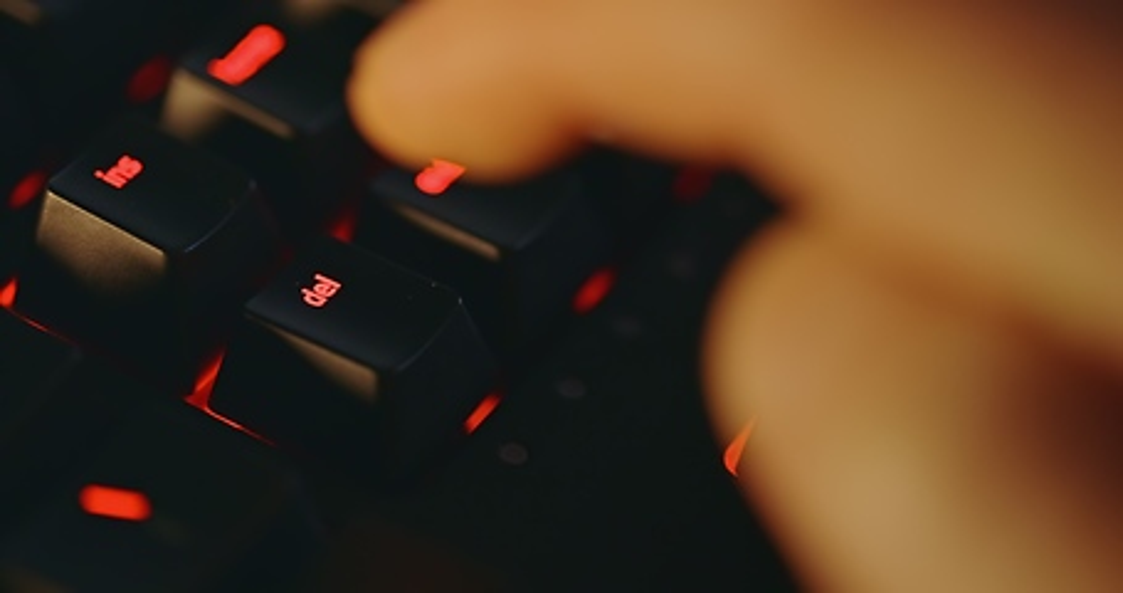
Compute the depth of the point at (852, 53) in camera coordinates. 188 mm
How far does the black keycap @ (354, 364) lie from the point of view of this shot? 185 mm
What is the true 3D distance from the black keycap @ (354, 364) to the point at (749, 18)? 38 mm
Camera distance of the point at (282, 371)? 188 mm
